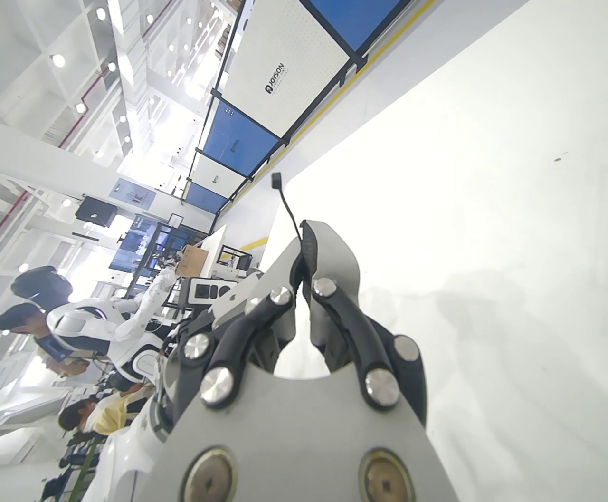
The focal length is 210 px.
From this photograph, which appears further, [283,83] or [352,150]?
[283,83]

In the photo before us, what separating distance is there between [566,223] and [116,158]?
6012 millimetres

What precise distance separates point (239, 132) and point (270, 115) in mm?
592

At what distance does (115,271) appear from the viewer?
369.9cm

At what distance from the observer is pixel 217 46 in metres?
4.009

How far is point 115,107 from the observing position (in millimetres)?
4040

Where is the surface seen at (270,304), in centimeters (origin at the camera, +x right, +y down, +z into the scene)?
(-1.9, 2.7, 8.1)

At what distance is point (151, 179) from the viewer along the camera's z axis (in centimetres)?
421.2

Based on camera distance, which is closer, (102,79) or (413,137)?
(413,137)

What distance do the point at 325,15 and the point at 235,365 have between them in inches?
97.96

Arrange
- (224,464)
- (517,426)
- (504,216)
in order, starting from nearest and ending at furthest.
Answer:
1. (224,464)
2. (517,426)
3. (504,216)

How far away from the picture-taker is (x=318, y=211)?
17.42 inches

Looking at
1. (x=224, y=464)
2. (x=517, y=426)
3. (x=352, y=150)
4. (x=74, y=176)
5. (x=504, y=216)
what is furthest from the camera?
(x=74, y=176)

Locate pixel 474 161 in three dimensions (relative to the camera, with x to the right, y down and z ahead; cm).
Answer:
(16.3, -7.7, 22.3)

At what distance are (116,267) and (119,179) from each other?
1503mm

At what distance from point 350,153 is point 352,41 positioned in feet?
6.972

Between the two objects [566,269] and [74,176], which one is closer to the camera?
[566,269]

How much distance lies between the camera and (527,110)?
20.0 centimetres

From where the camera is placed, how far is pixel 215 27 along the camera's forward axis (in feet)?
12.765

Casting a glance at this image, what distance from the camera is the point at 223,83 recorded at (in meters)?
2.411

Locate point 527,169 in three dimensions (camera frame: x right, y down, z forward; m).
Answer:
(0.180, -0.057, 0.184)

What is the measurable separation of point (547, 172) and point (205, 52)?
569.8 centimetres

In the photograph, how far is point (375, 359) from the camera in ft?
0.209
